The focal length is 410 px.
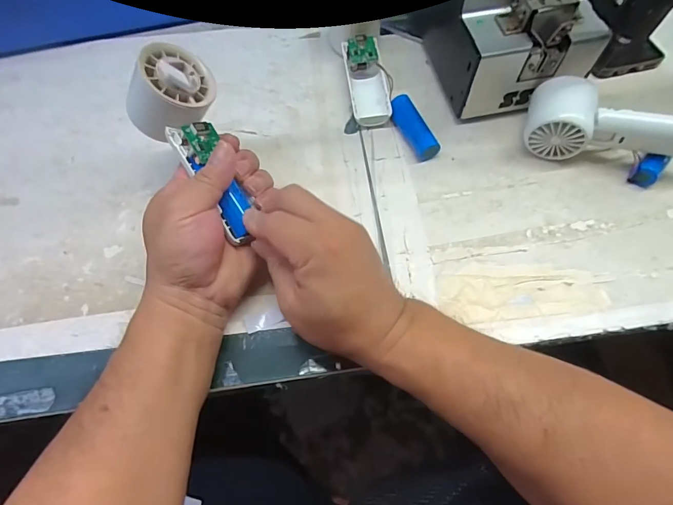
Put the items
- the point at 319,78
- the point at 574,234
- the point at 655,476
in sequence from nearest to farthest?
1. the point at 655,476
2. the point at 574,234
3. the point at 319,78

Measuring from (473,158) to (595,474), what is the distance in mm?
279

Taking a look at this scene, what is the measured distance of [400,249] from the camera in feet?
1.176

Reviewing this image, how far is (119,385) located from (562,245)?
36.1 cm

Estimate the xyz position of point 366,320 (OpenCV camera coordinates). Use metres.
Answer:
(0.019, 0.043, 0.258)

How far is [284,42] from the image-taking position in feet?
1.572

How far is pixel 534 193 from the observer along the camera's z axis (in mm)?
381

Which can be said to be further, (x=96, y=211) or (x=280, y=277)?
(x=96, y=211)

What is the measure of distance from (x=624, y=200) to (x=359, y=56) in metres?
0.291

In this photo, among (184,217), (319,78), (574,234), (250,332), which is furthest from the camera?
(319,78)

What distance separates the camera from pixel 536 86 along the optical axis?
393mm

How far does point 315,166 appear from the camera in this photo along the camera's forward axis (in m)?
0.399

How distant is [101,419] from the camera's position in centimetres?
24.3

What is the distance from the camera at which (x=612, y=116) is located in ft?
1.170

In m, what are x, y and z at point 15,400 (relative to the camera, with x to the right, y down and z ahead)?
(-0.244, 0.112, 0.309)

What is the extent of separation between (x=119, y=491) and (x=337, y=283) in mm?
171

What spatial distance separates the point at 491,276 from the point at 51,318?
14.48 inches

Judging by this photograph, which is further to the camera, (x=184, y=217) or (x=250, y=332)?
(x=250, y=332)

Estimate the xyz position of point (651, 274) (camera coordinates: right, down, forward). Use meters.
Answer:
(0.264, 0.019, 0.341)

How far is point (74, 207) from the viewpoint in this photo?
0.380 m

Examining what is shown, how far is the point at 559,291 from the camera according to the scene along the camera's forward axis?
1.102 ft

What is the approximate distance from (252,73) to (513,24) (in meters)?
0.269

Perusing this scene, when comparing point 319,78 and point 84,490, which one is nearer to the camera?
point 84,490
